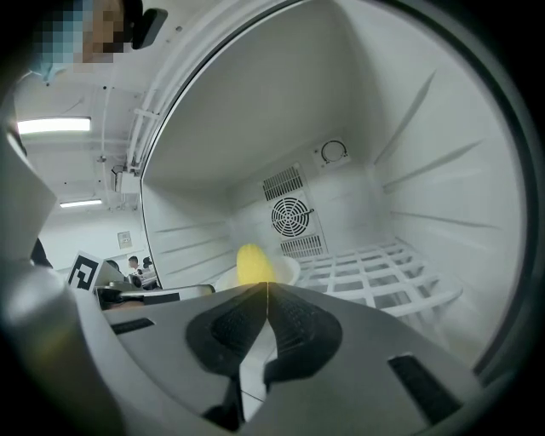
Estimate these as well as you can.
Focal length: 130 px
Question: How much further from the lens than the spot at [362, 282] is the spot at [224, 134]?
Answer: That's about 61mm.

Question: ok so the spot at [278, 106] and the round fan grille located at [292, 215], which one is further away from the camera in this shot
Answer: Probably the round fan grille located at [292, 215].

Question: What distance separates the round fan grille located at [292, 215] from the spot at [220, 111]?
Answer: approx 210mm

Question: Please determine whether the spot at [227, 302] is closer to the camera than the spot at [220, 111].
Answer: yes

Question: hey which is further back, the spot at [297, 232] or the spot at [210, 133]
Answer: The spot at [297, 232] is farther.

